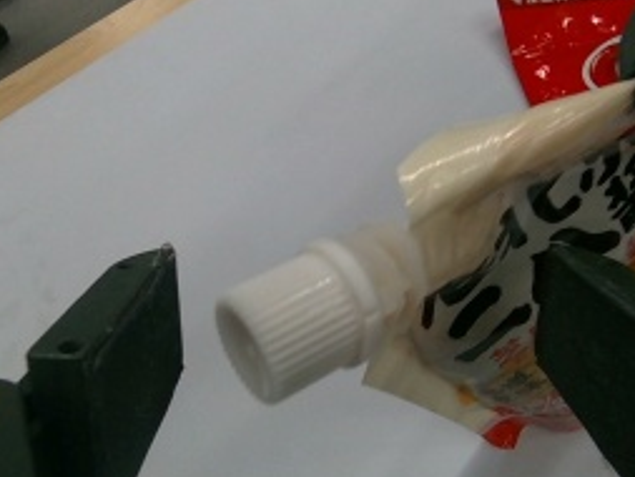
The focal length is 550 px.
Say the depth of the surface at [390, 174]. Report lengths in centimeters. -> Estimated at 28.5 centimeters.
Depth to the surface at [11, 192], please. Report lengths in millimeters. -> Close to 321 millimeters.
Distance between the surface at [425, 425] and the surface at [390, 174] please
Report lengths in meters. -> roughly 0.131 meters
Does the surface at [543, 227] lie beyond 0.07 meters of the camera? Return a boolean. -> True
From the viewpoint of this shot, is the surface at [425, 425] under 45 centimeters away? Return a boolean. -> True
